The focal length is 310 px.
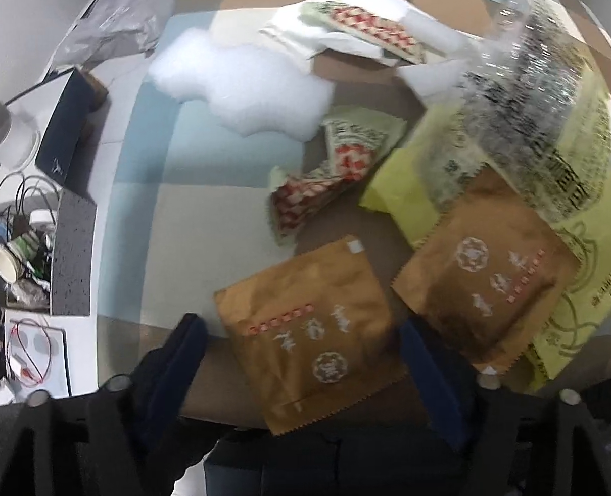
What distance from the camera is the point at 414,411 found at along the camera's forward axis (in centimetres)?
10.9

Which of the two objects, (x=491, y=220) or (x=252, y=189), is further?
(x=252, y=189)

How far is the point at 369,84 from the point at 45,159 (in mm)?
557

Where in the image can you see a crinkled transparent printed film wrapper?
[539,100]

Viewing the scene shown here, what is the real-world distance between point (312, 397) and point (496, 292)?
0.080m

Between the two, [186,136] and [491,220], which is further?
[186,136]

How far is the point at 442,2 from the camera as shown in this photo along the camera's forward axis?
149 mm

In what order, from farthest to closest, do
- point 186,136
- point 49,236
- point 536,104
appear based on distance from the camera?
point 49,236
point 186,136
point 536,104

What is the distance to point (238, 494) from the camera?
0.268 m

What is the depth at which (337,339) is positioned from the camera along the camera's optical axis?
4.46 inches

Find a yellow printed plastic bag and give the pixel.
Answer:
(605, 282)

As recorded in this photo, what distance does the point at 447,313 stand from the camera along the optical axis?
0.106m

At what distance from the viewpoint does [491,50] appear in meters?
0.097

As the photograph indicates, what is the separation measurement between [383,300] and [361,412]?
0.151 ft

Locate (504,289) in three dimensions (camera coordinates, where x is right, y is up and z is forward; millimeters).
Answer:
(75, -16, 99)

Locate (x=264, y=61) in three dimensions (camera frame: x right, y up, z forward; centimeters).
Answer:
(-1.7, 7.9, 11.4)

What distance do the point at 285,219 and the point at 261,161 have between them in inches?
1.33

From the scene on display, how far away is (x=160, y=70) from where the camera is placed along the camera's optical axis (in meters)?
0.116

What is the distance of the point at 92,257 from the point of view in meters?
0.550
